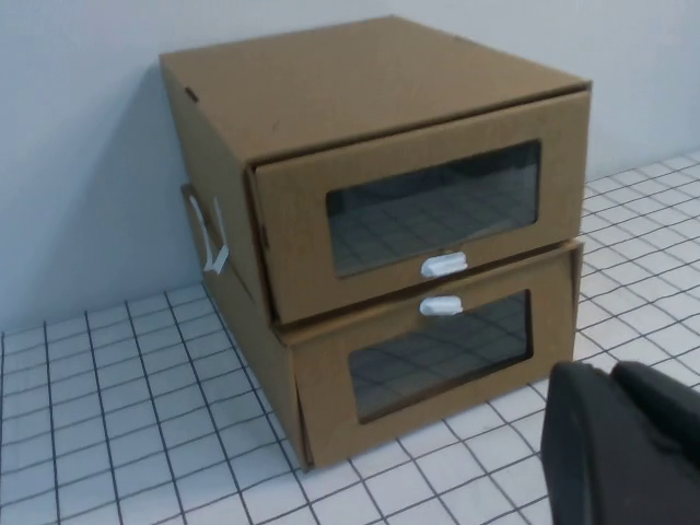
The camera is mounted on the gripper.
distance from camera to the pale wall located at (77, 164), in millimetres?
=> Approximately 761 mm
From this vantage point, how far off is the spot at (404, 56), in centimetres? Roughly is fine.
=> Approximately 62 cm
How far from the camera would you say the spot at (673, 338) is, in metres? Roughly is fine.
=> Approximately 0.69 m
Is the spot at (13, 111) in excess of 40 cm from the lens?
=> Yes
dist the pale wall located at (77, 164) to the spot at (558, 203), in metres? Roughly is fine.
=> Approximately 0.53 m
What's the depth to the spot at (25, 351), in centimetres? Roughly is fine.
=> Approximately 79 cm
